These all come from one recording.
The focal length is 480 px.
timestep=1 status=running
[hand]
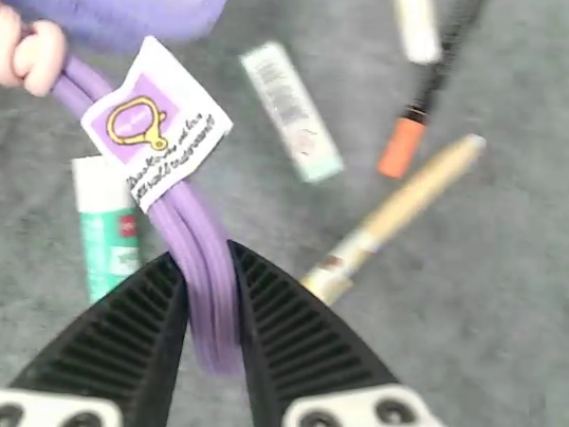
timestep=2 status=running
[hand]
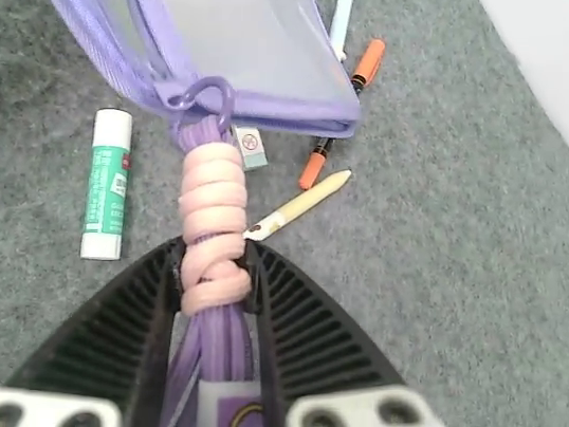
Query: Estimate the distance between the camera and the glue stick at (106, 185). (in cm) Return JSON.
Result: {"result_cm": 25.0}
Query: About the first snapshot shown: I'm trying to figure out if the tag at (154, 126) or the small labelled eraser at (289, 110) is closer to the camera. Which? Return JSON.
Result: {"result": "tag"}
